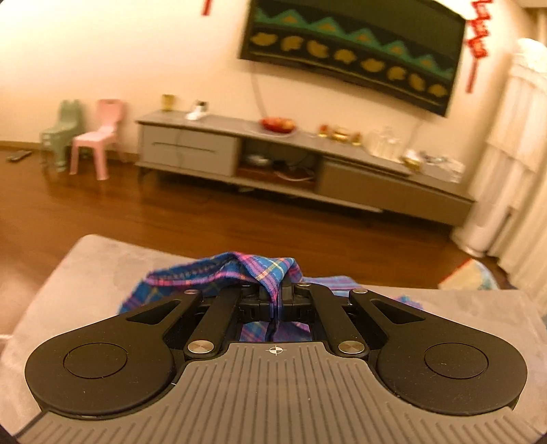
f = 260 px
Of point (439, 180) and point (232, 378), the more distant from the viewpoint is point (439, 180).
Point (153, 162) is at a depth of 1.45 metres.
In camera coordinates, point (151, 128) has a depth of 1.33 metres.
